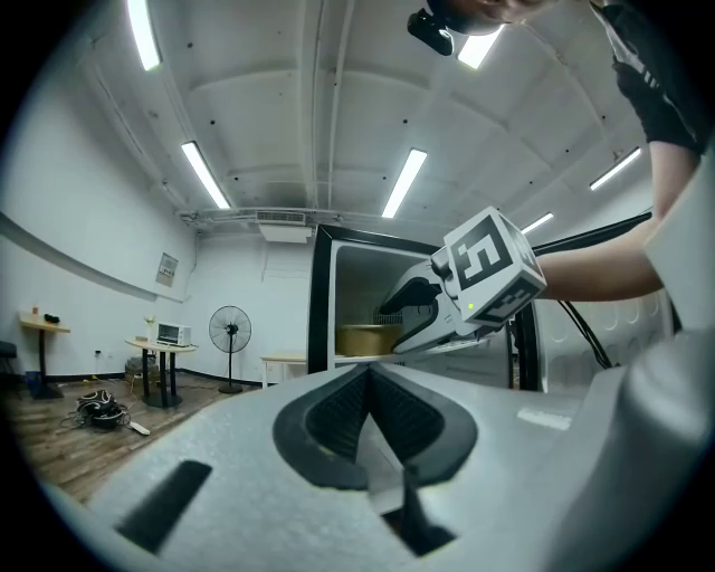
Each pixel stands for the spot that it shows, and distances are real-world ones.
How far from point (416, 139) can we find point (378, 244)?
282.3 centimetres

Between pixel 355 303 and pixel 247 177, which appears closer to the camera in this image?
pixel 355 303

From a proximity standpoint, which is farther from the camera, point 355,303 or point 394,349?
point 355,303

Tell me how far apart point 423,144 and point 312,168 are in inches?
68.18

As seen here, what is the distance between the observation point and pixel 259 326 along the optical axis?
2.93 m

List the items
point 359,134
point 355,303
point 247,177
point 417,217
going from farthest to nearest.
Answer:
point 417,217 > point 247,177 > point 359,134 > point 355,303

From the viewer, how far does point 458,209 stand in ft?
11.32

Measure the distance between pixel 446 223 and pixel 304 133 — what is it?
12.426ft

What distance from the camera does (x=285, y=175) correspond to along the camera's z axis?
2.39m

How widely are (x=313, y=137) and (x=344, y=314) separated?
7.962ft

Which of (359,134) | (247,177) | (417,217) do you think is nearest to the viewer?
(359,134)

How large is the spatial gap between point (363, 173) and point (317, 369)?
10.319ft

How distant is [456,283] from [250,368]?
3714 mm

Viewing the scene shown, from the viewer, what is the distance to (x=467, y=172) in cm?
245.8

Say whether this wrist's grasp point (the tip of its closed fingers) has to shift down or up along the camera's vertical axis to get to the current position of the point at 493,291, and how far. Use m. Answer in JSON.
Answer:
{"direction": "up", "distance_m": 0.048}

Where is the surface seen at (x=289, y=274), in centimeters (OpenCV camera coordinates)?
(-145.0, -20.1, 328.7)

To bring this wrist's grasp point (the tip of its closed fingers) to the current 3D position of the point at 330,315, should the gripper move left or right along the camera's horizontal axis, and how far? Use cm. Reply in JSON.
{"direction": "left", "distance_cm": 4.5}

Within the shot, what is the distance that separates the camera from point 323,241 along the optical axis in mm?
218

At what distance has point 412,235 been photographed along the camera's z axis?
3831 millimetres

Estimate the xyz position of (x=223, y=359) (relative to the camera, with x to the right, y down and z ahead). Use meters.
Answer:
(-2.664, 1.465, 2.591)

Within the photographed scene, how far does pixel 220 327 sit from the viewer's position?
2419mm

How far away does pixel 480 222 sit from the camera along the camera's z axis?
0.396ft

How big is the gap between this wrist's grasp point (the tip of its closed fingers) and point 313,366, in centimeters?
9.6

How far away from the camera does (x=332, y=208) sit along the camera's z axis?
11.011 ft

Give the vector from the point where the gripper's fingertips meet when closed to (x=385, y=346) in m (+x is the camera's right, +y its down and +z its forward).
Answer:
(0.030, 0.043, 0.137)

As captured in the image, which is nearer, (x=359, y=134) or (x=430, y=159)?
(x=359, y=134)

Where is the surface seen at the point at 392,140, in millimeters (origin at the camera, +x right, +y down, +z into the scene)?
(463, -2109, 2004)
